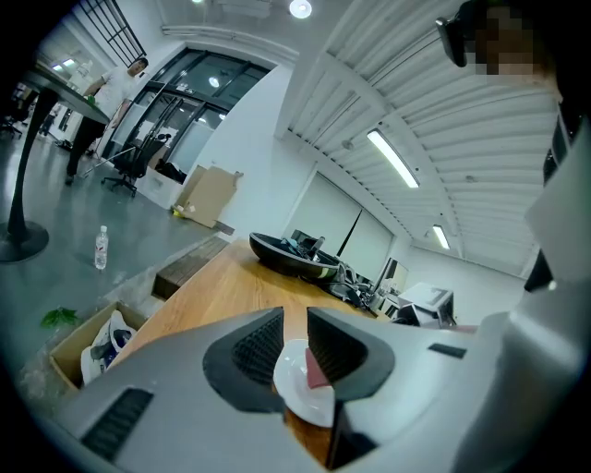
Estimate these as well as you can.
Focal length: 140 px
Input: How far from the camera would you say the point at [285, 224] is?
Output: 315 centimeters.
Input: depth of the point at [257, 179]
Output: 281 centimeters.
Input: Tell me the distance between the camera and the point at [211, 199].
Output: 250 centimeters.
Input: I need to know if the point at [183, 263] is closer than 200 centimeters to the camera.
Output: Yes.
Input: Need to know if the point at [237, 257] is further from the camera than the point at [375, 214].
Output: No.
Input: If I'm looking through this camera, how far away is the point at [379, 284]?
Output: 390 centimeters.
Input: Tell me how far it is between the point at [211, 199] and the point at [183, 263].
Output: 183 centimeters.
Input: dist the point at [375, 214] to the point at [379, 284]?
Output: 218 centimeters.
